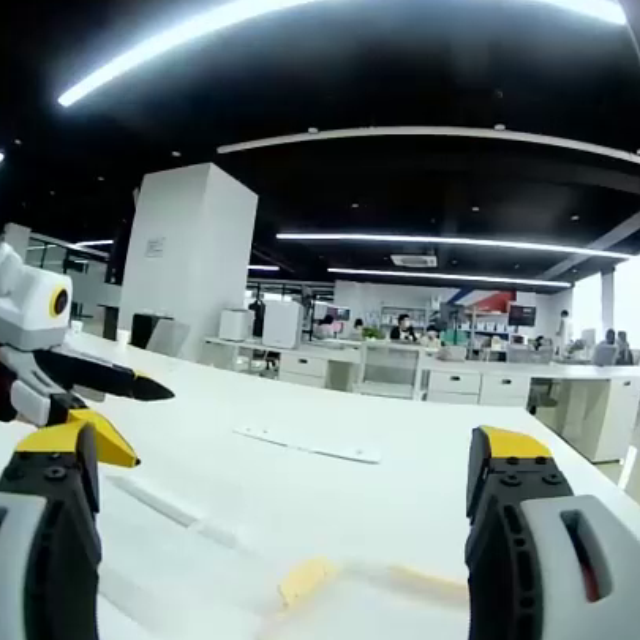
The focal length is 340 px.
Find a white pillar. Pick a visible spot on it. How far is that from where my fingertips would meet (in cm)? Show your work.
Where the fingertips would meet: pixel (308, 425), depth ≈ 12.8 cm
White pillar: pixel (192, 237), depth ≈ 331.7 cm
Forward = object depth - fingertip depth = 331.7 - 12.8 = 318.9 cm
Right of the fingertips ≈ -92.4 cm
Down from the fingertips ≈ -57.9 cm
Distance = sqrt(forward^2 + right^2 + down^2) = sqrt(318.9^2 + (-92.4)^2 + (-57.9)^2) = 337.0 cm
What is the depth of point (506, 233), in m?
4.066
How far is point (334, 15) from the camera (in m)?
1.536
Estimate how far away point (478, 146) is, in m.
2.484
